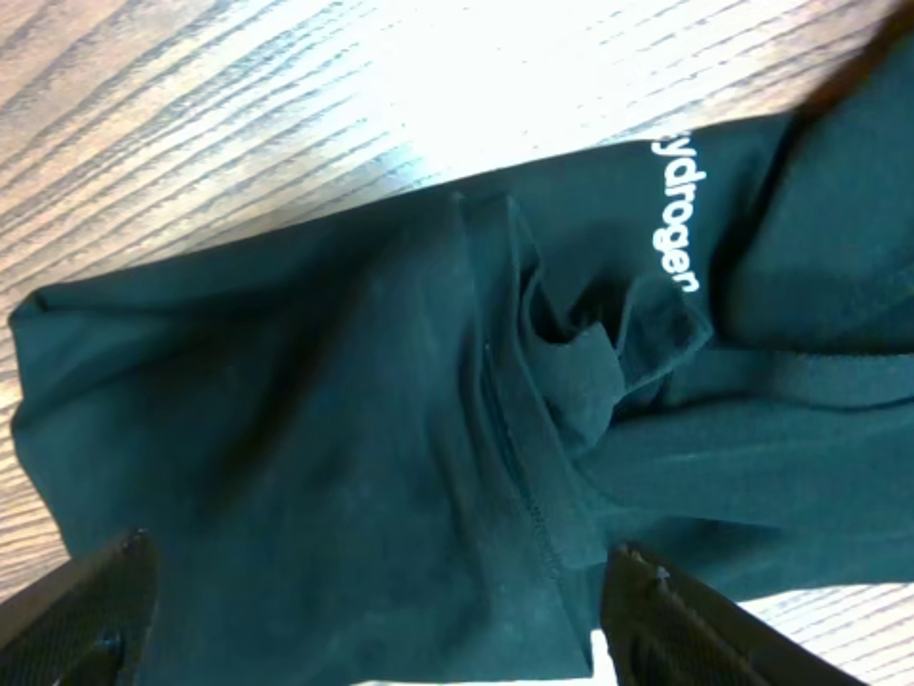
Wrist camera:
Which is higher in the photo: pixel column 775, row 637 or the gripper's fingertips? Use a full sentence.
The gripper's fingertips are higher in the photo.

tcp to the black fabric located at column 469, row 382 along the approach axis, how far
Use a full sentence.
Looking down the gripper's axis, the fingertips are behind the black fabric located at column 469, row 382 by 10.2 cm.

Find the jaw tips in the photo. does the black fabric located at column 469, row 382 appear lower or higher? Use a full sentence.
In the photo, the black fabric located at column 469, row 382 appears higher than the jaw tips.

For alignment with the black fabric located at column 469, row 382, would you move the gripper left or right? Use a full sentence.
To line up with the black fabric located at column 469, row 382, the gripper must shift right.

